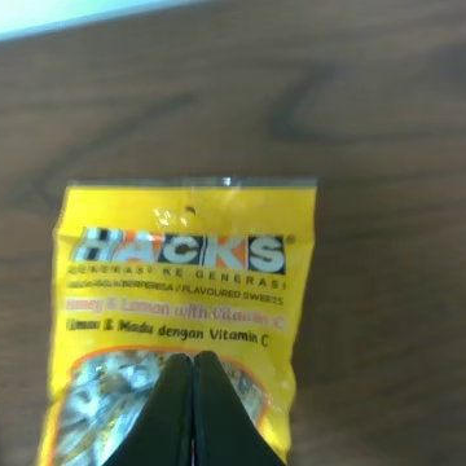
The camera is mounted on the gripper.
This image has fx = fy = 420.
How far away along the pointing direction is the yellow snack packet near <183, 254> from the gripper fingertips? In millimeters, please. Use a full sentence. To be level with the yellow snack packet near <183, 254>, the gripper must still advance 80 millimetres.
